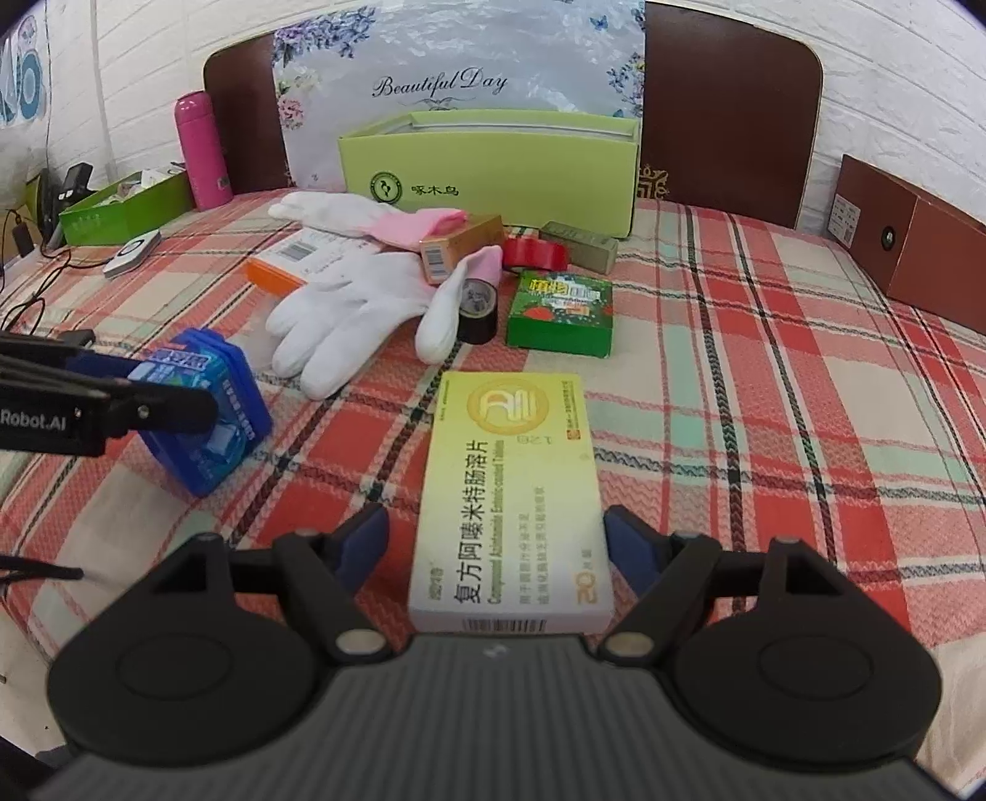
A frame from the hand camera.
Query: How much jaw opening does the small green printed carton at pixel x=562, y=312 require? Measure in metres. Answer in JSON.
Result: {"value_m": 0.060}
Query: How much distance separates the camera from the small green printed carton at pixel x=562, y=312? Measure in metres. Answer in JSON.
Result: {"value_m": 0.261}
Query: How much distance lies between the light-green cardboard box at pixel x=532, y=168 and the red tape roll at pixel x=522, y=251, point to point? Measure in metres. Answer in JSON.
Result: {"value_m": 0.110}
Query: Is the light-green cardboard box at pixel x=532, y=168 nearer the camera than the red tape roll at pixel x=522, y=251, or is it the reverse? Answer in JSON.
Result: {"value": "red tape roll"}
